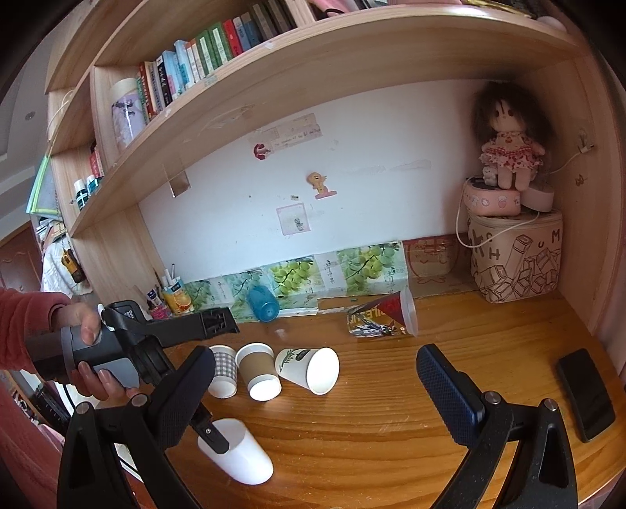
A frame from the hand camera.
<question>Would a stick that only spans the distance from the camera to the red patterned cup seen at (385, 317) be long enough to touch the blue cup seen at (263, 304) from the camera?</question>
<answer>no</answer>
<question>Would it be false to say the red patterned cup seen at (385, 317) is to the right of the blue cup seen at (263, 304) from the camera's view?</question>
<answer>no</answer>
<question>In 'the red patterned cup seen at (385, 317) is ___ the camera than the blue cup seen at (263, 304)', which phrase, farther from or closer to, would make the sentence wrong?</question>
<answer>farther from</answer>
